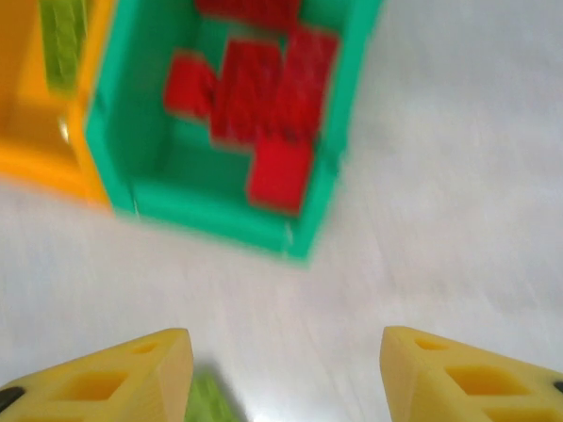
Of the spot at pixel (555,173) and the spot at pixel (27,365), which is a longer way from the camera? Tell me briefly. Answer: The spot at pixel (27,365) is farther.
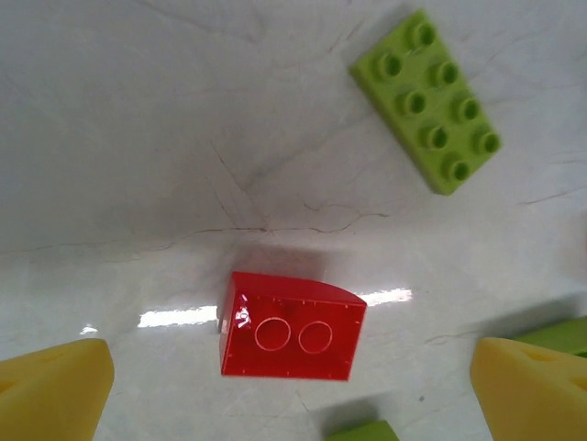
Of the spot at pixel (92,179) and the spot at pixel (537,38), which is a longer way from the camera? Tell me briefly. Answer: The spot at pixel (537,38) is farther.
